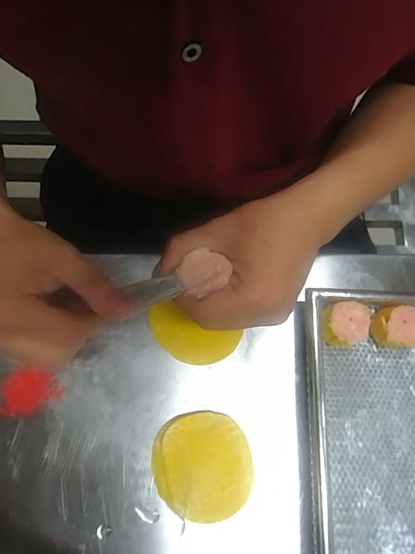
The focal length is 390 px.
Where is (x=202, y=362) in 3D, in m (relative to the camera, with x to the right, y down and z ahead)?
(-0.004, 0.073, 0.329)

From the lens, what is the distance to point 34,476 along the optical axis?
1.054 ft

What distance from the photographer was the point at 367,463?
313 mm

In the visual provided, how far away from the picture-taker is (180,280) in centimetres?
25.7

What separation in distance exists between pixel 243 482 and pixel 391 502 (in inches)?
4.61

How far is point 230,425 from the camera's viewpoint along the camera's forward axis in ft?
1.047

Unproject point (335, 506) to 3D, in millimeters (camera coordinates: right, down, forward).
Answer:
(99, 177, 298)

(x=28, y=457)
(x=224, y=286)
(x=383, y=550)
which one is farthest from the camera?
(x=28, y=457)

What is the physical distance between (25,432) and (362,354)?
0.299m

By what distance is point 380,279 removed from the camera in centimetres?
36.9

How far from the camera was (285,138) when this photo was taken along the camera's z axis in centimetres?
34.0

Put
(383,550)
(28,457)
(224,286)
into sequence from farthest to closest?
(28,457)
(383,550)
(224,286)

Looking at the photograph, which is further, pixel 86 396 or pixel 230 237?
pixel 86 396

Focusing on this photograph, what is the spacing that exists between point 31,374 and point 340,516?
0.908 ft

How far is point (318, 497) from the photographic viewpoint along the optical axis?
11.31 inches

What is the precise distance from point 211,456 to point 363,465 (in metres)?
0.123

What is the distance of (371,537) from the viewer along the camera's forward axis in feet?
0.959

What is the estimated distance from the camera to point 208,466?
1.013 feet

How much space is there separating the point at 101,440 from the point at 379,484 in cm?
23.1

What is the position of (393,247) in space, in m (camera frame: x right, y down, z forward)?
(0.293, -0.046, 0.610)

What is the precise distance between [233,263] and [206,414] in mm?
146

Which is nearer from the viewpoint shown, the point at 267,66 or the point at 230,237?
the point at 230,237

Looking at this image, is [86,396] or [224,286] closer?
[224,286]
